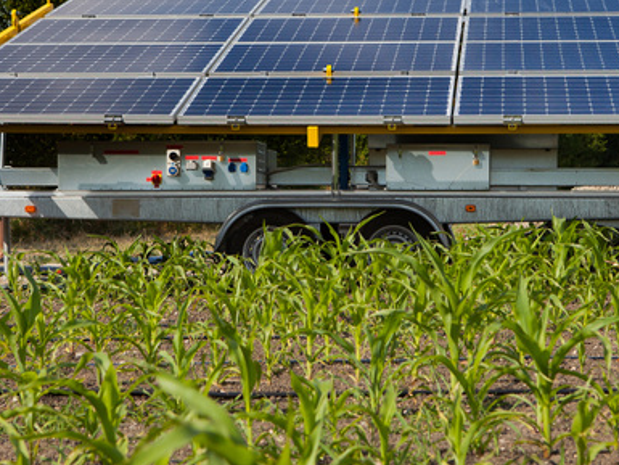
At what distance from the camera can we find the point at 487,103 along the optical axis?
7.31 meters

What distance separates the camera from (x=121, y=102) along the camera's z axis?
773 cm

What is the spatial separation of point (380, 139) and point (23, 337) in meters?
4.55

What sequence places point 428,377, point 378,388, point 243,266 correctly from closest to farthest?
point 378,388 → point 428,377 → point 243,266

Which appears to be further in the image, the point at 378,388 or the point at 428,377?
the point at 428,377

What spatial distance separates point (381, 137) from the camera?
25.8 ft

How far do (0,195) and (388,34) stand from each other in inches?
169

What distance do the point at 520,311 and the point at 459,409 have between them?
1.96ft

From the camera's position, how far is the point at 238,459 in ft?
5.03

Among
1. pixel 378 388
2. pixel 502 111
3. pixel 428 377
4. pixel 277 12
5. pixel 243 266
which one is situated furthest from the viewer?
pixel 277 12

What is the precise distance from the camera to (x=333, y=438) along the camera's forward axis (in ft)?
9.71

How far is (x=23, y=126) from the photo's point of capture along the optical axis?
779cm

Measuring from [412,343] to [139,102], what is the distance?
13.5ft

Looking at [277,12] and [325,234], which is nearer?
[325,234]

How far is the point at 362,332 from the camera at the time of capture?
458cm

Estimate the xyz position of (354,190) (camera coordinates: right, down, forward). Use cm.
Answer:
(42, -39, 789)

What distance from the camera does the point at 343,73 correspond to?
26.9ft

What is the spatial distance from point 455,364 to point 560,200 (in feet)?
13.6

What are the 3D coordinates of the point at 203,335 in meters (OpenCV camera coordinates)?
(-0.58, 0.56, 4.76)

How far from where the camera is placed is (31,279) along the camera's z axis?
4396 mm

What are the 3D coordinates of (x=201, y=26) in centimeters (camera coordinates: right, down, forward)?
(-125, -239, 988)

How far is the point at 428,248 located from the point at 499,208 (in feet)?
9.79

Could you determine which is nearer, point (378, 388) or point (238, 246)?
point (378, 388)
